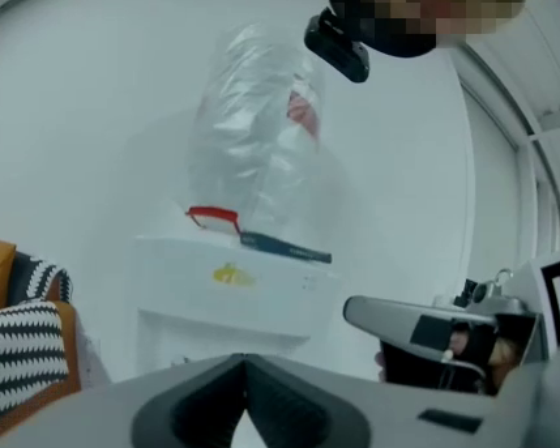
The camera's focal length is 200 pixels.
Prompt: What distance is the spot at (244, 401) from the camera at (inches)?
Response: That's 3.2 in.

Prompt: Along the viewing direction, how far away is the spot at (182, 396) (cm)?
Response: 4.8 cm.

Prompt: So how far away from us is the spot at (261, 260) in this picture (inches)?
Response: I'd estimate 10.3 in.

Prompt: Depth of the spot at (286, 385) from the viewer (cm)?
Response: About 6.3 cm.

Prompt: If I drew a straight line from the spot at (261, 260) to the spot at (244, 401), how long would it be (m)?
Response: 0.185 m or so.

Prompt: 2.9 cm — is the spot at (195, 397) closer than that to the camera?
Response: No

